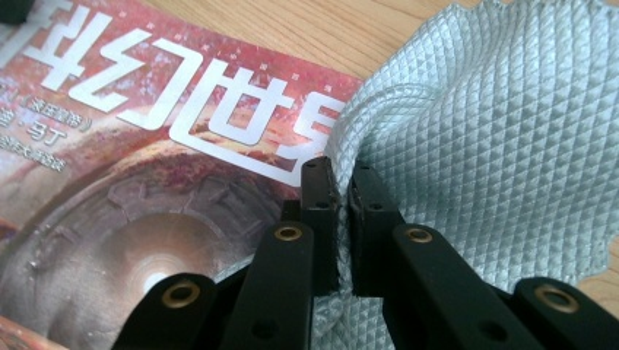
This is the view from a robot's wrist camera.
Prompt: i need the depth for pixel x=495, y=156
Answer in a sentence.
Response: I'd say 0.09 m.

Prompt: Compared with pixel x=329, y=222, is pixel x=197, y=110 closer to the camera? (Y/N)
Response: N

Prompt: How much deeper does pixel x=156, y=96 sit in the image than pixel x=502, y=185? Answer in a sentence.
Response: It's 0.04 m farther away.

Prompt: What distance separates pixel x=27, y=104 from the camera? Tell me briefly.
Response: Looks like 0.13 m.

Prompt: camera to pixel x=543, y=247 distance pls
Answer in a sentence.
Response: I'd estimate 0.09 m.

